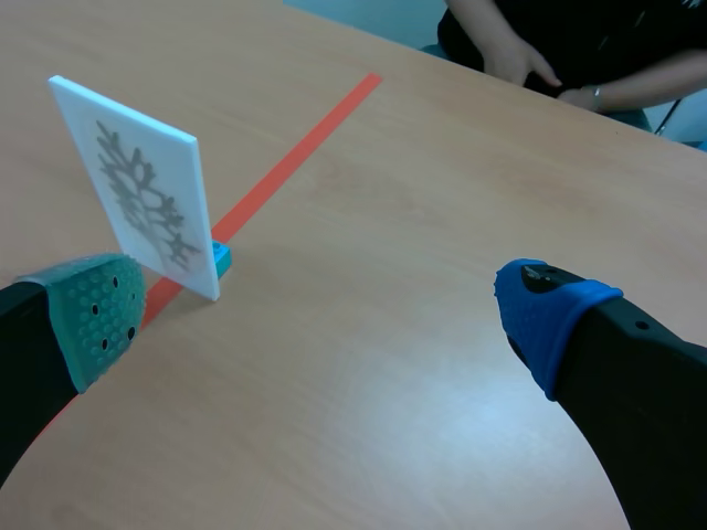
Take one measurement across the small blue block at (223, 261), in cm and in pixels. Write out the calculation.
True size ~ 2.4 cm
Opposite edges: (220, 243), (225, 272)
Size in pixels = sqrt((225 - 220)**2 + (272 - 243)**2) = 29 px
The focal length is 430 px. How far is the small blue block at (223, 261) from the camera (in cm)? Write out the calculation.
Depth = focal length * true size / size in pixels = 430 * 2.4 / 29 = 35.6 cm
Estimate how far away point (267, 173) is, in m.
0.425
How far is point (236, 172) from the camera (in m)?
0.421
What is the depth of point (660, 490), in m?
0.068
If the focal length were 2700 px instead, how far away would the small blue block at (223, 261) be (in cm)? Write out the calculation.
Depth = focal length * true size / size in pixels = 2700 * 2.4 / 29 = 223.4 cm
